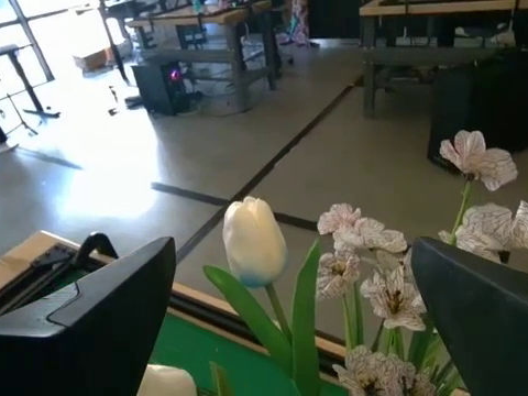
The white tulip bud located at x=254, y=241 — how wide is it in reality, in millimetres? 30 millimetres
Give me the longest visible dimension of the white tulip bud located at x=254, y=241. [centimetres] 4.6 centimetres
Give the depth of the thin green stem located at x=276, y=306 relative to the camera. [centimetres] 19.7 centimetres
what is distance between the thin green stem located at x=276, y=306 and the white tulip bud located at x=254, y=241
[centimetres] 4.2 centimetres
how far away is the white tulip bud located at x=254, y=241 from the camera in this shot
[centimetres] 18.2 centimetres
